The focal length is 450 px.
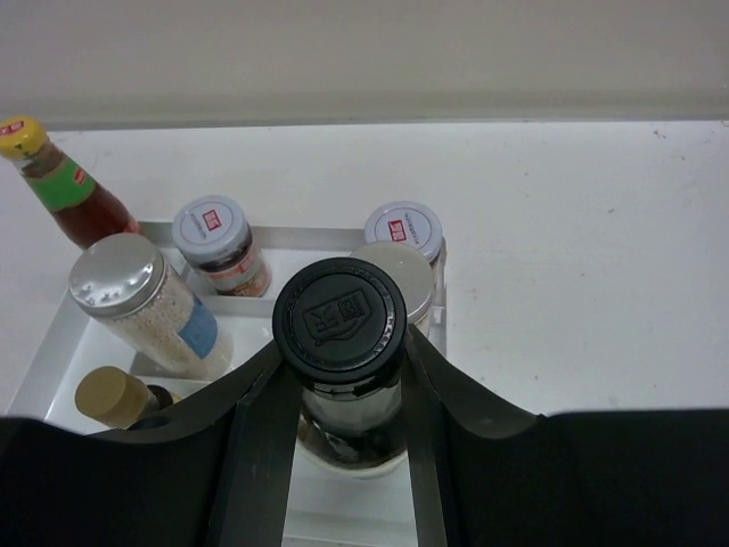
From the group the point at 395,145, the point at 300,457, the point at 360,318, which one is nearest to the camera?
the point at 360,318

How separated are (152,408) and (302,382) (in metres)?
0.199

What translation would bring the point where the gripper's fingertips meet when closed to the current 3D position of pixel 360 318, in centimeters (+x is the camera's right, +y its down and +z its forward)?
(0.4, -1.0, -4.7)

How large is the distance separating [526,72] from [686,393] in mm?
382

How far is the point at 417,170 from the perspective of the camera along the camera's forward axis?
0.519 m

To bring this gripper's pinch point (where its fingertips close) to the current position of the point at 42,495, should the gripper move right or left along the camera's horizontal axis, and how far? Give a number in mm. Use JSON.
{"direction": "left", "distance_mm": 22}

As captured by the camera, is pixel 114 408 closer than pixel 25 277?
Yes

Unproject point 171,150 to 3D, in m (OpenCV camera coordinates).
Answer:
(-0.251, -0.163, 0.572)

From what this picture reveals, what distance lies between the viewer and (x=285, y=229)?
450 millimetres

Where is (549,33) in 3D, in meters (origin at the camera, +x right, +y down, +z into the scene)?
(0.199, -0.265, 0.482)

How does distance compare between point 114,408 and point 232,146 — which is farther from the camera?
point 232,146

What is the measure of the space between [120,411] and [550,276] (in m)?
0.373

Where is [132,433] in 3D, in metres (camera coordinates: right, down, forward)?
(-0.034, 0.023, 0.064)

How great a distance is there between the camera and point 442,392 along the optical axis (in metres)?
0.088

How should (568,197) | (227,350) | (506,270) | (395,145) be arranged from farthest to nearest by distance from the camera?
(395,145) > (568,197) > (506,270) > (227,350)

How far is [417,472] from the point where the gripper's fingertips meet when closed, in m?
0.061

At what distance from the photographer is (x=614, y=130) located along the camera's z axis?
0.528 metres

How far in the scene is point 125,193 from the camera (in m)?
0.538

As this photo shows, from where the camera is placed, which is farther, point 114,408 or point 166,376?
point 166,376

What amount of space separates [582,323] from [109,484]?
0.423 m

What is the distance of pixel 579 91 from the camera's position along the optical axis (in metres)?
0.543

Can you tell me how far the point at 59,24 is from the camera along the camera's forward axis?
1.700ft

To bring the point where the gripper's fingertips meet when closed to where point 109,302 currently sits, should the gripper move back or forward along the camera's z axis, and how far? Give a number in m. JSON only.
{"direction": "forward", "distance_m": 0.123}

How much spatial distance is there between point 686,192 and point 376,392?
0.512 meters

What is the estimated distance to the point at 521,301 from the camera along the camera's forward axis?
1.380 ft

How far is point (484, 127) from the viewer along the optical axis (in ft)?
1.798

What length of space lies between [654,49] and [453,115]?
0.747ft
